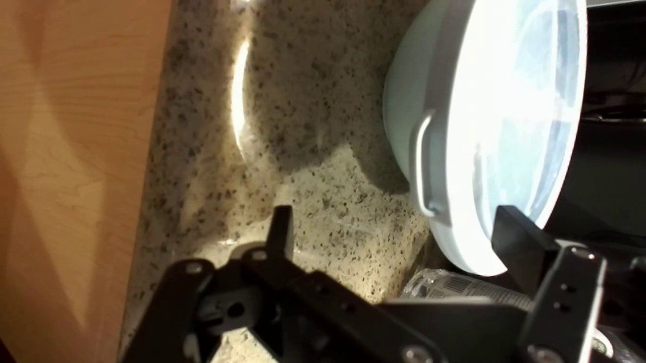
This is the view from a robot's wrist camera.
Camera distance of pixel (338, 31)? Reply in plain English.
20.1 centimeters.

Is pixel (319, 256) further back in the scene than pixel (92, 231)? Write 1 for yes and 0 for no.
1

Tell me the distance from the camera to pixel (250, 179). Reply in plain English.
Roughly 16.5 centimeters from the viewpoint.

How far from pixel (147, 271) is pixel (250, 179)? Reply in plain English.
My estimate is 5.5 centimeters.

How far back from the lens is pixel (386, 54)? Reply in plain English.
Somewhere near 24.3 centimeters.

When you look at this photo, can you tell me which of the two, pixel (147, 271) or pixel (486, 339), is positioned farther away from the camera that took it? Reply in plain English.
It's pixel (147, 271).

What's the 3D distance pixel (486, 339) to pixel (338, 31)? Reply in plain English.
It comes to 16.9 centimeters.

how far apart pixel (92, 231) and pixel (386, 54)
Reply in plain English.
They're about 19.4 centimeters apart.

